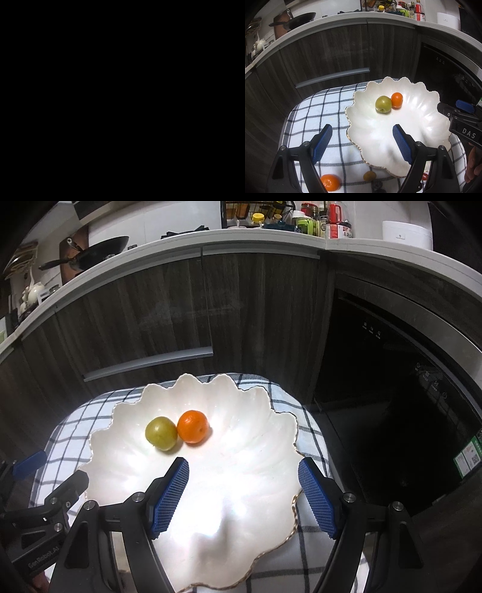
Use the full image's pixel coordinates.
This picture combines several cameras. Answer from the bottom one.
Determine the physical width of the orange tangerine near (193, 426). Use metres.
0.047 m
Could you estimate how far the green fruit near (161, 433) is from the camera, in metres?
0.236 m
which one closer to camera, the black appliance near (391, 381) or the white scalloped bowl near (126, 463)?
the white scalloped bowl
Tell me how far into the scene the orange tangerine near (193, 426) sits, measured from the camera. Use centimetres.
24.3 cm
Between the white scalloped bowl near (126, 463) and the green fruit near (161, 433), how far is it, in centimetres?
7.6 cm
